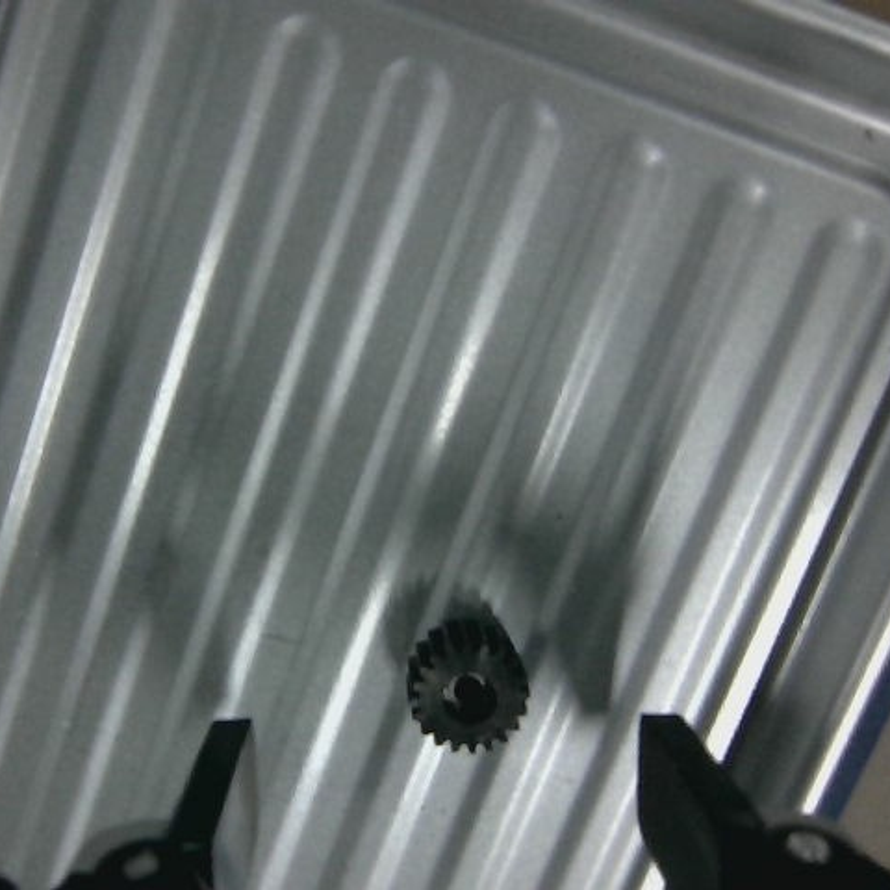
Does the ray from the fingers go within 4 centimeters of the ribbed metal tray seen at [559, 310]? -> no
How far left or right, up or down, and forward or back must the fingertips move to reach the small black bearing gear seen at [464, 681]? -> right: 0.3 centimeters, up: 1.5 centimeters and back: 0.2 centimeters
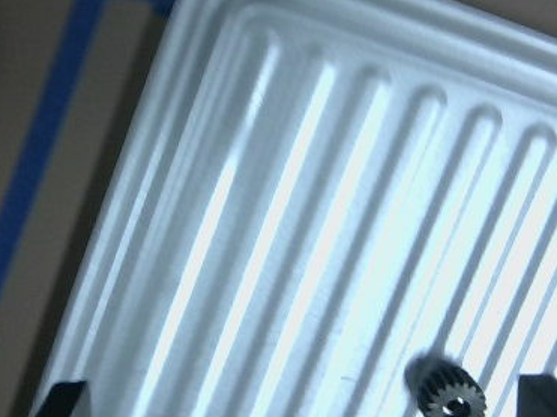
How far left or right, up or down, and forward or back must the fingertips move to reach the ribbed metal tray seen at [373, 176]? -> right: 3.1 centimeters, up: 3.7 centimeters and forward: 8.4 centimeters
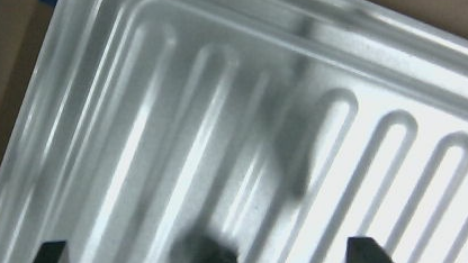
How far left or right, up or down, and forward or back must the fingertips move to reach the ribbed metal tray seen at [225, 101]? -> right: 0.7 centimeters, up: 4.6 centimeters and forward: 1.0 centimeters
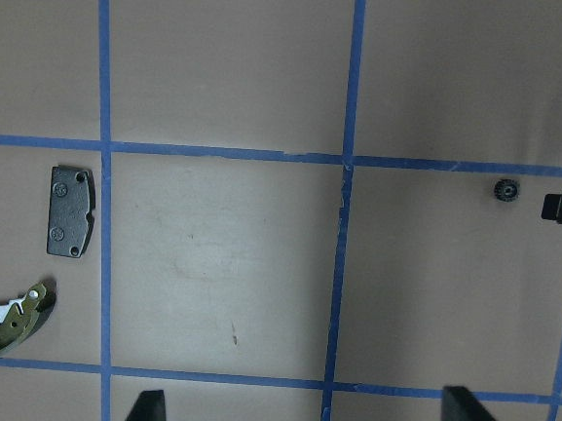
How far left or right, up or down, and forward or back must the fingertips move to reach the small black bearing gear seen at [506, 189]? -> right: 21.7 centimeters, up: 7.0 centimeters and forward: 28.5 centimeters
